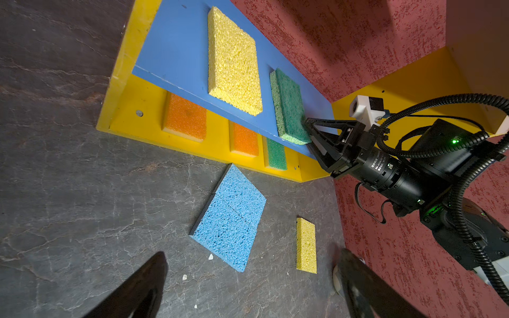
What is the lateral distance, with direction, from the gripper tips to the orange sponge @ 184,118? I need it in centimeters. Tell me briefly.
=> Maybe 11.1 cm left.
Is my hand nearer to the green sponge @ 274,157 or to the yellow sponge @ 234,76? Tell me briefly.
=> The yellow sponge is nearer.
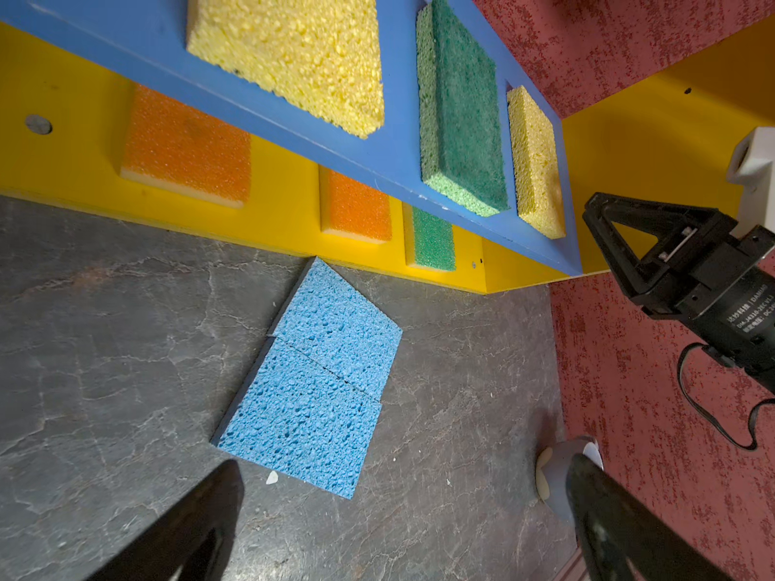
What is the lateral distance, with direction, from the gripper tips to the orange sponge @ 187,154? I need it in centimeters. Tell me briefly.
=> Maybe 13.4 cm left.
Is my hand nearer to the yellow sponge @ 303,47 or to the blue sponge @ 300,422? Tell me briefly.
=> The yellow sponge is nearer.
